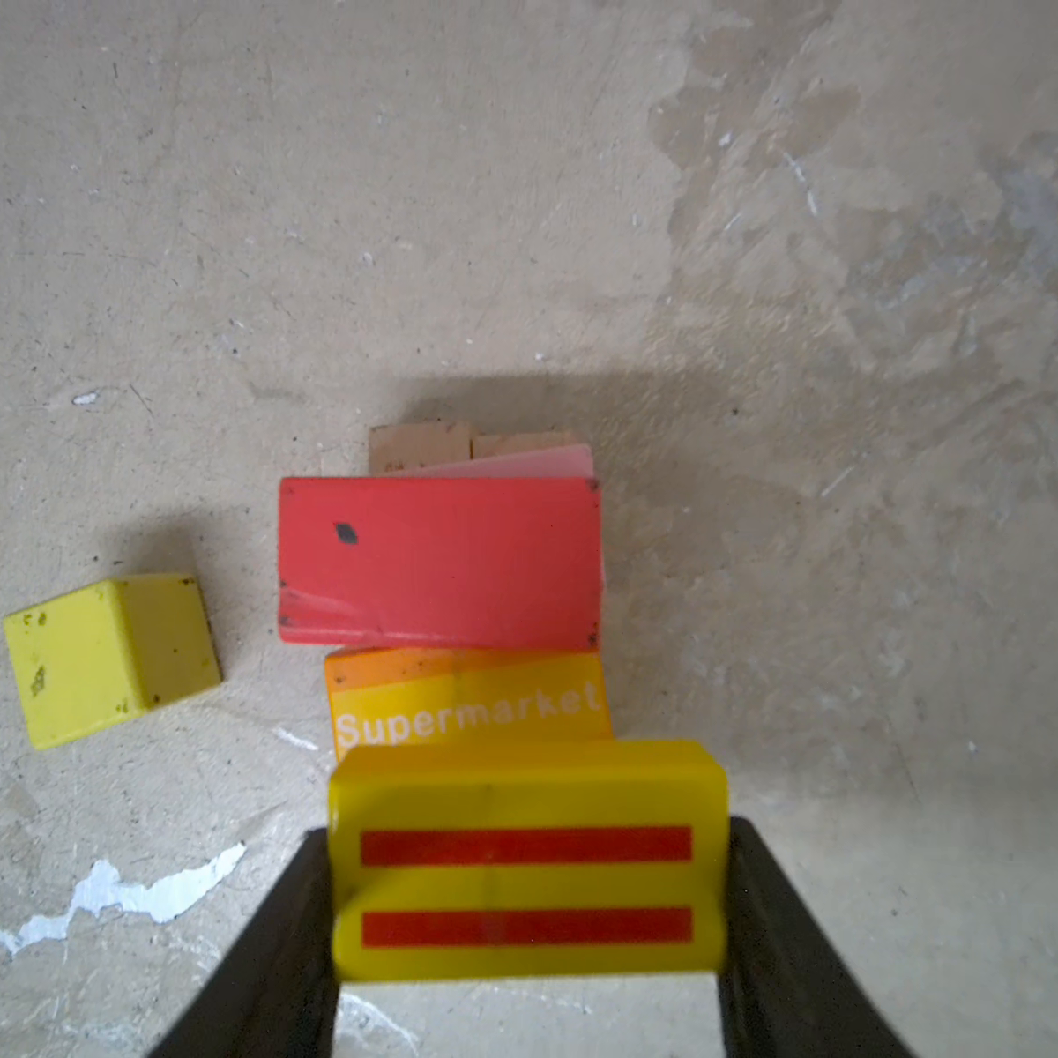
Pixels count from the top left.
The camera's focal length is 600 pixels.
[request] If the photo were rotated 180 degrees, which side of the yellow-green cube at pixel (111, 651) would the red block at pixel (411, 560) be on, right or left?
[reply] left
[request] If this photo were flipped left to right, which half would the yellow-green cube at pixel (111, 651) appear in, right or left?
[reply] right
